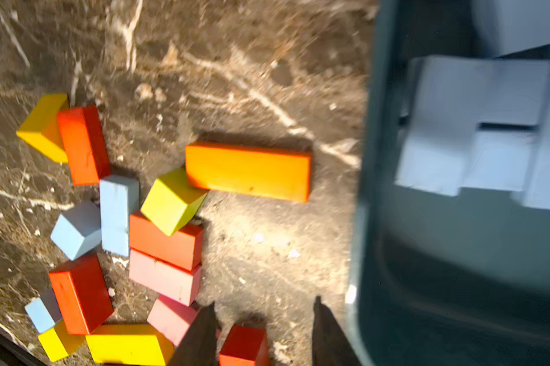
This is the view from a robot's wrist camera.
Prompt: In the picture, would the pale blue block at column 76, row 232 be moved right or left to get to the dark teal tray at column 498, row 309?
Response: right

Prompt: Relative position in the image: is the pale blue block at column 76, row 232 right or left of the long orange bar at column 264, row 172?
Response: left

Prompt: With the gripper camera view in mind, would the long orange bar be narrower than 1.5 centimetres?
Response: no

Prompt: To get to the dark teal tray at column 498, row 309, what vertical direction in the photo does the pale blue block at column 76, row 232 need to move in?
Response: down

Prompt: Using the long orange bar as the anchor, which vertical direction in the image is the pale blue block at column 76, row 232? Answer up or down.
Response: down

